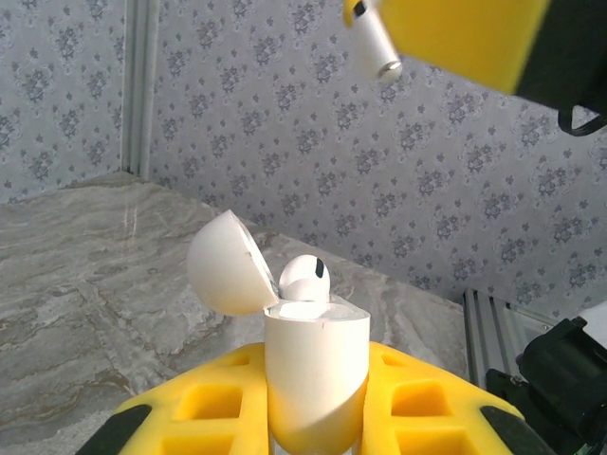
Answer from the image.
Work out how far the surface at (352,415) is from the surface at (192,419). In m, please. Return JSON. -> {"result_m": 0.029}
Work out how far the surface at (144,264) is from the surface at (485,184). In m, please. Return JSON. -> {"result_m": 0.546}
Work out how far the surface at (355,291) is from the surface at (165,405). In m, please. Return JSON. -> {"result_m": 0.537}
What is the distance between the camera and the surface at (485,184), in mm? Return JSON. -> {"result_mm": 619}
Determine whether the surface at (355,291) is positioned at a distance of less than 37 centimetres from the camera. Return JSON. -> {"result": false}
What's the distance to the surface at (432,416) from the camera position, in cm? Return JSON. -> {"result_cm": 6.2}
